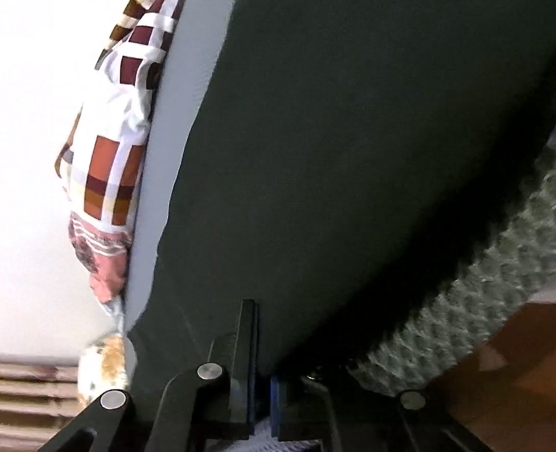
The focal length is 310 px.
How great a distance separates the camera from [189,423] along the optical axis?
59mm

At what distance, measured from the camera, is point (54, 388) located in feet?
3.28

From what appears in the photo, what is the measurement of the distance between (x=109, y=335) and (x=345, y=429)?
1.35 metres

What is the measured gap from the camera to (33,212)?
26.29 inches

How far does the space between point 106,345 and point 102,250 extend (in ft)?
2.03

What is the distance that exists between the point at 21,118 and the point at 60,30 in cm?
22.7

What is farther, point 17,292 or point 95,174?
point 17,292

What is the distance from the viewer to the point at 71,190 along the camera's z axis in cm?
54.3

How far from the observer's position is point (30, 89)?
18.85 inches

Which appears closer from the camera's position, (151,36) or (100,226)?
(151,36)

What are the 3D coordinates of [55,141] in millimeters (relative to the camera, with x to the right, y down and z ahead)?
(-525, -201, 586)

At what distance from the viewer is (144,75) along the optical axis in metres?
0.46

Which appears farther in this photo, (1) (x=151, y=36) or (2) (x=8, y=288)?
(2) (x=8, y=288)

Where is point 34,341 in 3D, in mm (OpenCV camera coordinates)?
(-1048, 505, 983)

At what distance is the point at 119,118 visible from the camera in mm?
479

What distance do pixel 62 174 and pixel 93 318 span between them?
0.69 m

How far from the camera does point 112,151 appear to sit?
1.633 feet
